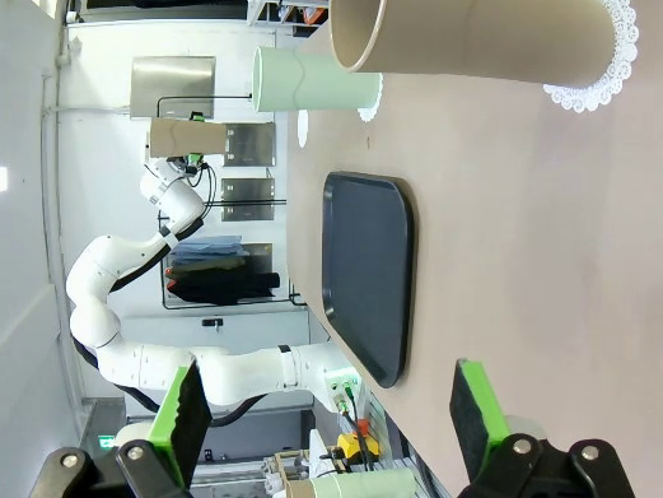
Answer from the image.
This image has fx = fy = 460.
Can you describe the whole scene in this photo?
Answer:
The view is turned on its side and shows a tabletop with a dark tray and cup-shaped containers, two of them with white lacy paper at one end. A white robot arm stands beyond the table, in front of a pale wall with metal panels and some hanging clothes. Black gripper fingers with green parts reach in from the bottom edge.
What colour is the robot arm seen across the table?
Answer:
White
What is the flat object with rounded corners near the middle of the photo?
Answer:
A black tray
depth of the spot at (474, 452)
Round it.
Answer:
Its depth is about 0.1 m.
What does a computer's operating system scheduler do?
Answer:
It decides which program or task gets to use the processor and when.
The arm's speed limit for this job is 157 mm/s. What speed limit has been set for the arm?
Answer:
The arm's speed limit is 157 mm/s.
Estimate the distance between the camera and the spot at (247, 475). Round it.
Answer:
Estimated at 3.6 m.
